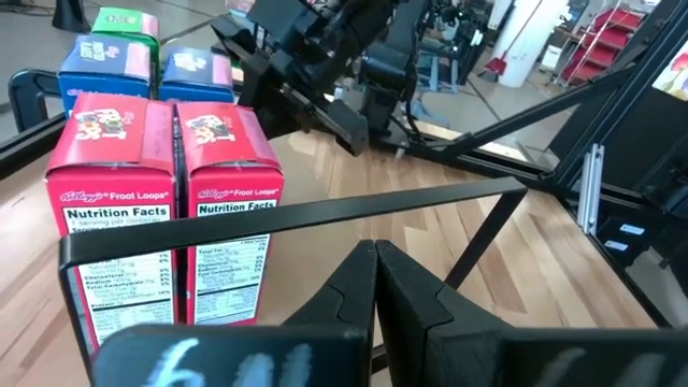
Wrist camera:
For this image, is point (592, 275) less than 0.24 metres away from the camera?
No
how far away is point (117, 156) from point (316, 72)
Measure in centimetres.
Roughly 20.0 centimetres
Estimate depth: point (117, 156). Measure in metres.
Roughly 0.136 metres
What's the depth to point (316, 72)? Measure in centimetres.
Roughly 30.1 centimetres
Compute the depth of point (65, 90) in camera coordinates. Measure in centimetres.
Roughly 18.0 centimetres
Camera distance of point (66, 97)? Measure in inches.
Roughly 7.2 inches
